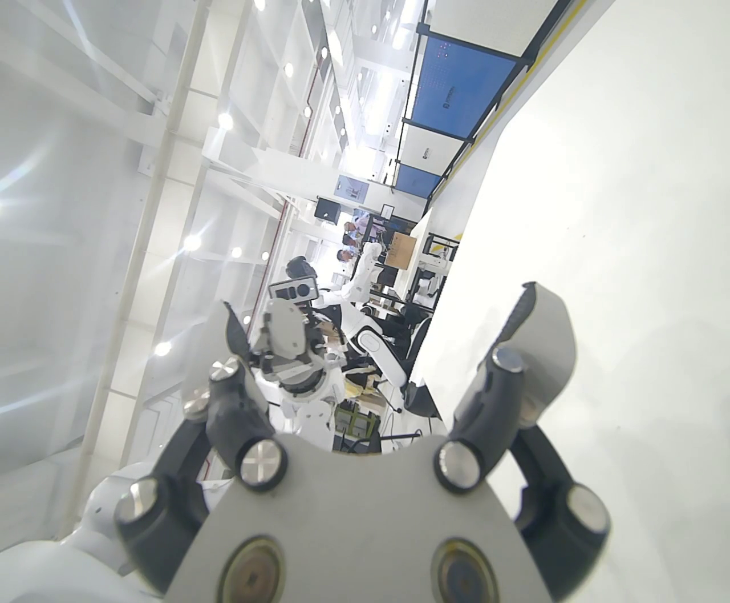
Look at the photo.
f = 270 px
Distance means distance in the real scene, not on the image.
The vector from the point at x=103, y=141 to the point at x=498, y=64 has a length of 3.72 m.
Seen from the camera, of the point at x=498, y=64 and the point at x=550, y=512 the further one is the point at x=498, y=64.
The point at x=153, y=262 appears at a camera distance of 2.76 m.
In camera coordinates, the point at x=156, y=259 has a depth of 2.77 m.
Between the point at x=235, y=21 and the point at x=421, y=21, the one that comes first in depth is the point at x=421, y=21.
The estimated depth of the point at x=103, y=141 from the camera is 2.35 m.
